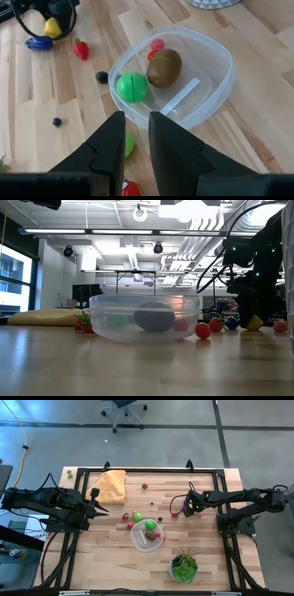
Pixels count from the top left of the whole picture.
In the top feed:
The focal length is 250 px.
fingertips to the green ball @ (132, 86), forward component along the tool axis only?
About 252 mm.

